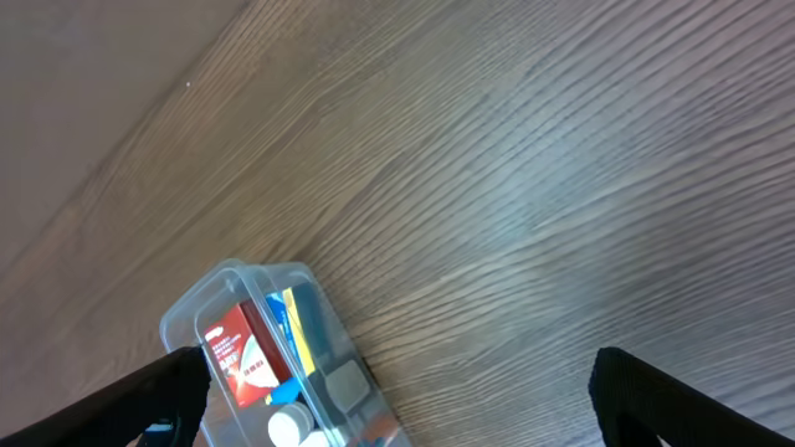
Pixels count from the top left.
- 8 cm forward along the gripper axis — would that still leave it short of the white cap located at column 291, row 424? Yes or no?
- Yes
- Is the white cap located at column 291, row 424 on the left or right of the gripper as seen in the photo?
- left
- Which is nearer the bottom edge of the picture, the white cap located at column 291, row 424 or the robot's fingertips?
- The white cap located at column 291, row 424
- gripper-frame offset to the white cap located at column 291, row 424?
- Left by 7.9 cm; down by 19.6 cm; forward by 14.1 cm
